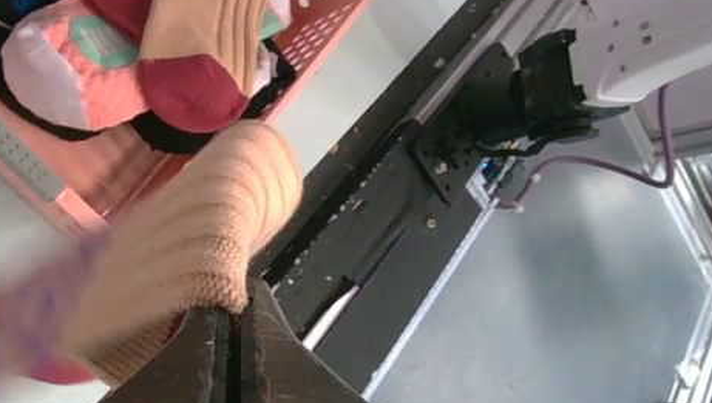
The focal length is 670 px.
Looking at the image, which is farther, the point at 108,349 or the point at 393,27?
the point at 393,27

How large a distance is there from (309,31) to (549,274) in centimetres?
39.5

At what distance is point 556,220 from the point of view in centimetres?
77.5

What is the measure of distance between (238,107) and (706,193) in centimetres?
87.4

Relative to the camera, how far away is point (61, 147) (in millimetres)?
397

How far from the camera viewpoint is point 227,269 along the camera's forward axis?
0.419ft

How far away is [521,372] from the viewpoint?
0.689 metres

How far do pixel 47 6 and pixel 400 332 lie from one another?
1.244ft

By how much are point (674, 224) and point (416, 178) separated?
1.671 ft

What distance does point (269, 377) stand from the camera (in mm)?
88

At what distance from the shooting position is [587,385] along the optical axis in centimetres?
76.7

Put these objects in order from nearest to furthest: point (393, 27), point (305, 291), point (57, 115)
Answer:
point (57, 115) < point (305, 291) < point (393, 27)

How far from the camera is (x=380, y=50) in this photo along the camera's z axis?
0.627m

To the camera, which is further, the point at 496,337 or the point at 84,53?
the point at 496,337

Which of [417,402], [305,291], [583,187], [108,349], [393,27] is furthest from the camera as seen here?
[583,187]

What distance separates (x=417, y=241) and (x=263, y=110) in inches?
9.24

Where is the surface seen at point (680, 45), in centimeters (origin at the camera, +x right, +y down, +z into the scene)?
(21.7, -10.6, 49.7)

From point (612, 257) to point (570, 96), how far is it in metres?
0.344

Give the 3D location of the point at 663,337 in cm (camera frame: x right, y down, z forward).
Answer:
(37.8, 17.1, 90.0)

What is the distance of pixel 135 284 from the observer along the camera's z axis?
0.484 ft

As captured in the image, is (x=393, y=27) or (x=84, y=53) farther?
(x=393, y=27)

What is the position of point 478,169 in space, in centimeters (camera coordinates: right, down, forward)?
(11.5, -3.1, 67.9)

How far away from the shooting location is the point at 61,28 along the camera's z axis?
0.362 meters
